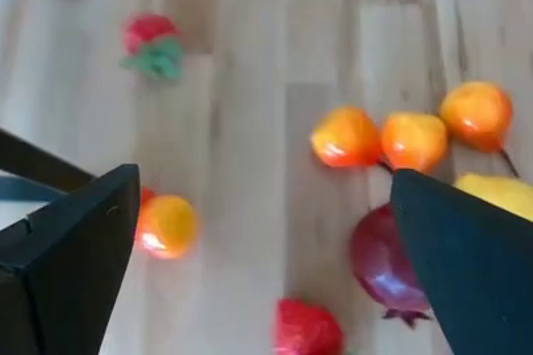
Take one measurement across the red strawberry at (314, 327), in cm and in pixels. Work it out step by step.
True span ≈ 2.8 cm
Edges: (275, 327), (338, 327)
Span in the image = 338 − 275 = 63 px
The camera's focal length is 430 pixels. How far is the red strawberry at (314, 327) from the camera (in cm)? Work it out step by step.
Distance from the camera = focal length × true span ÷ span in the image = 430 × 2.8 ÷ 63 = 19.1 cm
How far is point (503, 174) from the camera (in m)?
0.22
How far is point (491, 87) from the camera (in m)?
0.21
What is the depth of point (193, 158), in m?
0.25
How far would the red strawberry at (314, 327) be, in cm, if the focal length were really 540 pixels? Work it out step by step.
Distance from the camera = focal length × true span ÷ span in the image = 540 × 2.8 ÷ 63 = 24.0 cm
